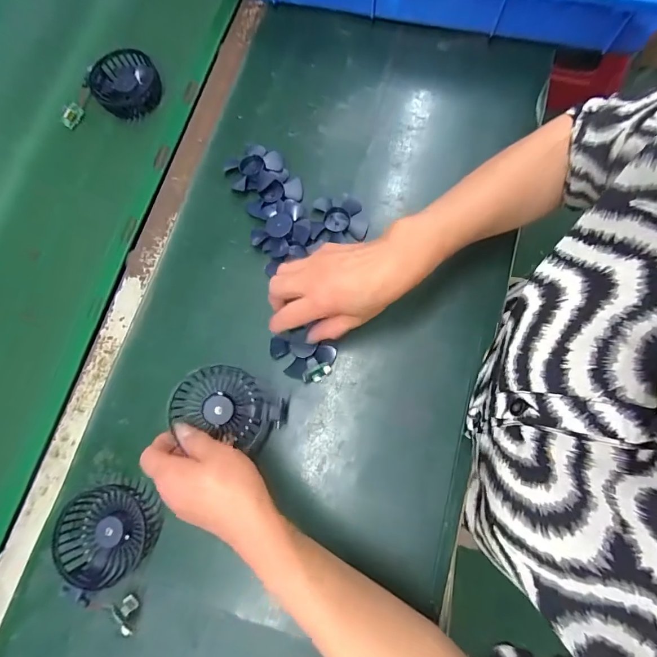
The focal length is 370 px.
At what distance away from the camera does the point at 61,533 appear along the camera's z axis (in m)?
0.361

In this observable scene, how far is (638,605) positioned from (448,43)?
610 mm

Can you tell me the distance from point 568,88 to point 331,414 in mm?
1155

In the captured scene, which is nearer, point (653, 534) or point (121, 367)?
point (653, 534)

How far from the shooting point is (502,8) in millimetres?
437

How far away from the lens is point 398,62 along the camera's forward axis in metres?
0.497

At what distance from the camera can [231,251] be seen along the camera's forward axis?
1.453 feet

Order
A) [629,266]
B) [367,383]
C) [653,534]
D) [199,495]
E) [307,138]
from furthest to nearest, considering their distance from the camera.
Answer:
[307,138] → [367,383] → [199,495] → [629,266] → [653,534]

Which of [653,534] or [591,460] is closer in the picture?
[653,534]

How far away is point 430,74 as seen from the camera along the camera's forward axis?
0.491 metres

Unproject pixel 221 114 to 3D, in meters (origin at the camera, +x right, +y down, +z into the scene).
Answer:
(-0.138, -0.276, 0.481)

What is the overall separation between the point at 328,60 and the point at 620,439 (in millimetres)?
541

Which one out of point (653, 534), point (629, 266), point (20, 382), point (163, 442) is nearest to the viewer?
point (653, 534)

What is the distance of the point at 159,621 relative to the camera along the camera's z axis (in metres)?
0.357

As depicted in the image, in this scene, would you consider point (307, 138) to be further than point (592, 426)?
Yes

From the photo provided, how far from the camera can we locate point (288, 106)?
48.5cm

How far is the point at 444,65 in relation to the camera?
0.494 metres

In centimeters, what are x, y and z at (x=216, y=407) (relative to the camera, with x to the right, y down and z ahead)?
(-10.9, 7.6, 36.3)

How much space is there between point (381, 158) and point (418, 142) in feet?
0.178

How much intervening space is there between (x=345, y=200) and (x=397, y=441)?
0.925 ft

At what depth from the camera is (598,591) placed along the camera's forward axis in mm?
202

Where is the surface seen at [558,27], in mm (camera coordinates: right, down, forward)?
(279, -365, 452)

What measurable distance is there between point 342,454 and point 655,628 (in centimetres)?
25.1
